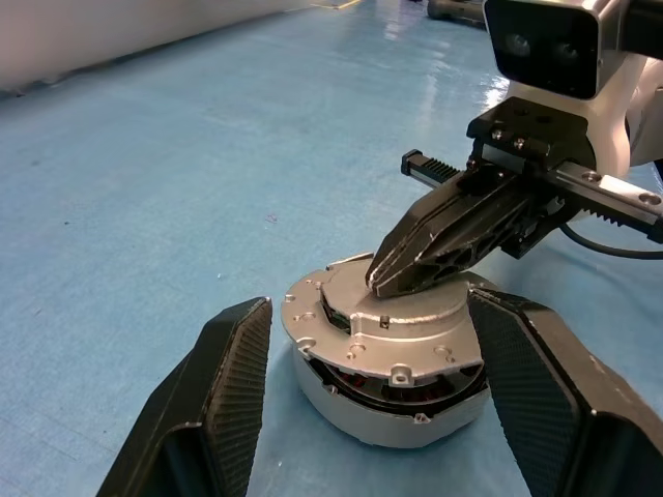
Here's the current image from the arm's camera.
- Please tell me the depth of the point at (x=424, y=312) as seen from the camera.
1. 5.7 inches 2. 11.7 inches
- 1.
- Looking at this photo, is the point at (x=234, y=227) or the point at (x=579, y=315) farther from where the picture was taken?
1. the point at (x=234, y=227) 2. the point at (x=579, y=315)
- 1.
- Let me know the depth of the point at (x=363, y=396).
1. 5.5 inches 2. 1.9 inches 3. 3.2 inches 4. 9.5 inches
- 1.
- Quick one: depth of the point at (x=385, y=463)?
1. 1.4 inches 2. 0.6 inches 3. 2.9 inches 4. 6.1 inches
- 4.
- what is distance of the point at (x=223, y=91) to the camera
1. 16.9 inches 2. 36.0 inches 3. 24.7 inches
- 1.
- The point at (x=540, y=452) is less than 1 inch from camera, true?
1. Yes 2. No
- 2.
